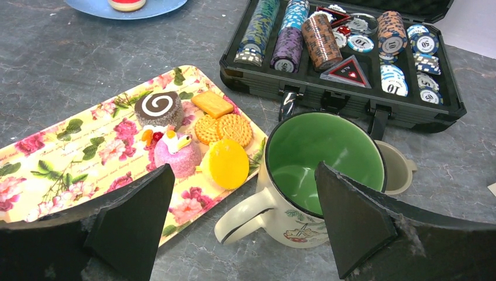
Is the floral tray near (81, 158)'s pixel x-coordinate less than half the image width?
yes
After a horizontal flip of the image, would the green-lined mug sit on the left side of the yellow treat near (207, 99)?
yes
Which way would you flick the swirl cake near (159, 106), right or left from the camera's view, to widen its gap to the green-lined mug?
left
Measuring distance in pixels from the image's bottom edge, which of the yellow treat or the pink cake near (185, 159) is farther?
the yellow treat
I want a half-size crop that includes the part of the floral tray near (81, 158). Which half do I discard, left or right?
right
If something struck the swirl cake near (159, 106) on its left as seen in the photo, would the swirl cake near (159, 106) move toward the edge or the middle of the frame?
the middle
